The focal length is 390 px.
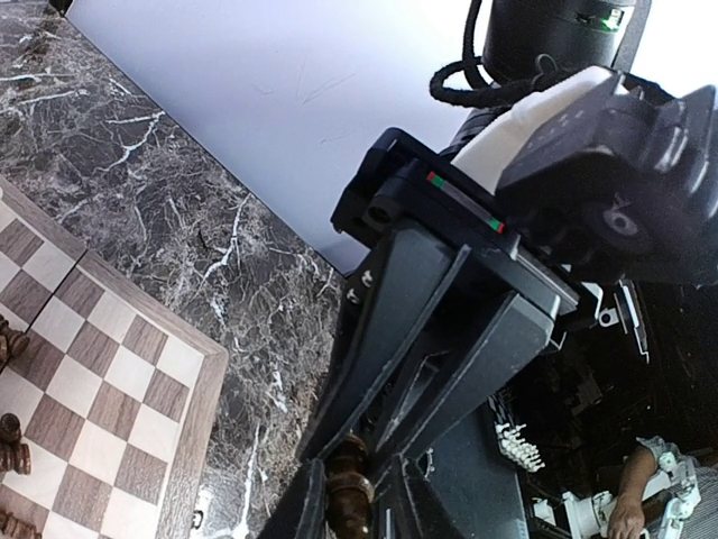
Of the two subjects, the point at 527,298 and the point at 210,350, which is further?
the point at 210,350

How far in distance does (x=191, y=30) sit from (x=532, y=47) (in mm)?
538

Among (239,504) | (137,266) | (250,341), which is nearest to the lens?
(239,504)

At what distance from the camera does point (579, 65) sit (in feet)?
0.373

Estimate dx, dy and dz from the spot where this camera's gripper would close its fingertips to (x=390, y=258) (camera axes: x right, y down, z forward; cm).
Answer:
(0.9, -5.8, 1.7)

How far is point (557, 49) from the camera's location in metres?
0.111

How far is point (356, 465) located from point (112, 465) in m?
0.168

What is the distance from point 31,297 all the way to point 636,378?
3.997 metres

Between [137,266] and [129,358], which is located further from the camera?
[137,266]

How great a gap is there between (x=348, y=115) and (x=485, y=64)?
0.426 metres

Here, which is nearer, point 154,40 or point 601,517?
point 154,40

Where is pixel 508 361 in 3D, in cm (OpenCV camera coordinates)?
(4.8, 2.7, 10.8)

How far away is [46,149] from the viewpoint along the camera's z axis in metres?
0.273

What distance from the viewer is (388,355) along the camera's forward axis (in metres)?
0.107

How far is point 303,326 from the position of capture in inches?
17.73

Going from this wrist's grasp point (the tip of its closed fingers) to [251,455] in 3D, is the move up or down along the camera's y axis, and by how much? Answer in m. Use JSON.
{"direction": "down", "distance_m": 0.098}

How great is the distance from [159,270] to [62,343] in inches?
5.52

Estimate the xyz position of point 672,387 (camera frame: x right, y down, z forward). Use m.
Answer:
(3.068, 1.105, 2.639)

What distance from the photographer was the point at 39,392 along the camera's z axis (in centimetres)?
16.3

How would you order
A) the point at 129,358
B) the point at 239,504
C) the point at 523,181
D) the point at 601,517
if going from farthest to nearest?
the point at 601,517, the point at 239,504, the point at 129,358, the point at 523,181

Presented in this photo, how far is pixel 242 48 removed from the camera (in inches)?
19.01

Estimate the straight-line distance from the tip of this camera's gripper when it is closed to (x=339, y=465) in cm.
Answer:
0.7

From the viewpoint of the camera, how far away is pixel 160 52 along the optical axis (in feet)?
1.567

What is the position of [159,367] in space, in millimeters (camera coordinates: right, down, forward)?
(-134, 68, 244)

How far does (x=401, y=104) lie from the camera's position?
0.526 metres

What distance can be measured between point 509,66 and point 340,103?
0.439m

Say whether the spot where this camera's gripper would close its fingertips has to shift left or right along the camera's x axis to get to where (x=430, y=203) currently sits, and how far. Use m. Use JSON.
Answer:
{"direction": "right", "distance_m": 0.022}
